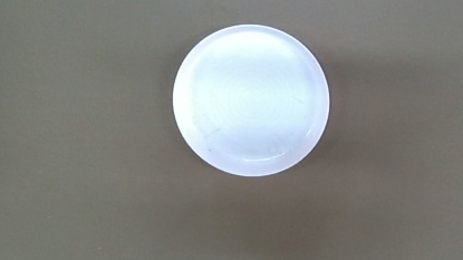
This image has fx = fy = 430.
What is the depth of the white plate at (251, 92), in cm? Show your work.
Actual size ≈ 18.4 cm
Edge pixels: (173, 100), (328, 100)
Apparent size = 328 - 173 = 155 px
Depth = focal length · actual size / apparent size = 430 · 18.4 / 155 = 51.0 cm
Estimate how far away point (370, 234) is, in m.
0.58
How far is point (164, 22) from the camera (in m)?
0.50
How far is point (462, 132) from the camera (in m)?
0.54
